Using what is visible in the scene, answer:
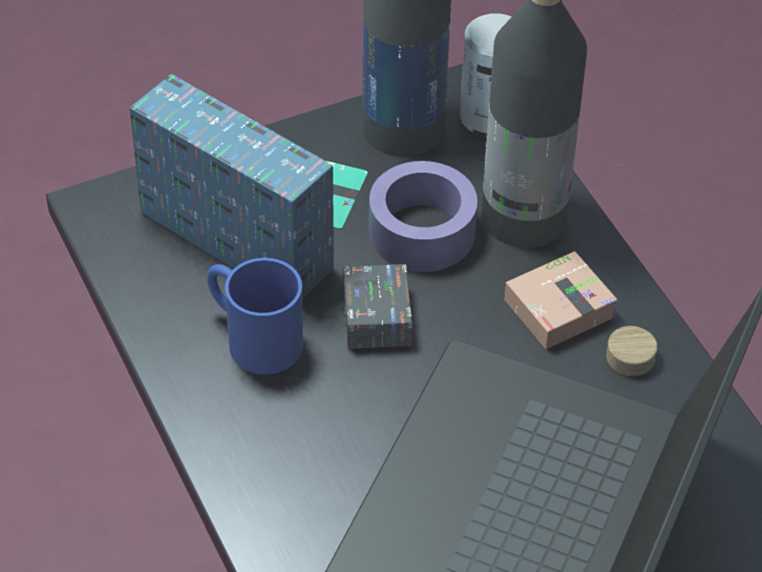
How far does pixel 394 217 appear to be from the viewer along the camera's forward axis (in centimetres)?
203.6

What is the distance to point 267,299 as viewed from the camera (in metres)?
1.988

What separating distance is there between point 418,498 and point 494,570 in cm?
10.2

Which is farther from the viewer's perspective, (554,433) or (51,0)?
(51,0)

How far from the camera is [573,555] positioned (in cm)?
181.7

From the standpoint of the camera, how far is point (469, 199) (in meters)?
2.054

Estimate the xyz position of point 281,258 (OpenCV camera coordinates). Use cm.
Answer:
(-9.6, -2.6, 198.4)

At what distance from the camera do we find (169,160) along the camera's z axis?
6.578ft

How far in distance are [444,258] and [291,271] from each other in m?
0.183

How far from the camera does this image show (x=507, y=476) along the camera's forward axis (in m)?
1.873

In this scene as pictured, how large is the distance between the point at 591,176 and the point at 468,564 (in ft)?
4.890

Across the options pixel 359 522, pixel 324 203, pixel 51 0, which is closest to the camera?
pixel 359 522

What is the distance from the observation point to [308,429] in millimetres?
1922

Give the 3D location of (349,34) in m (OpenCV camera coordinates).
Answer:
(-0.053, -0.418, 3.429)

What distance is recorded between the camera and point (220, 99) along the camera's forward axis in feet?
10.899

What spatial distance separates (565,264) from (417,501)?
313 millimetres

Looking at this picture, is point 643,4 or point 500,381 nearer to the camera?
point 500,381
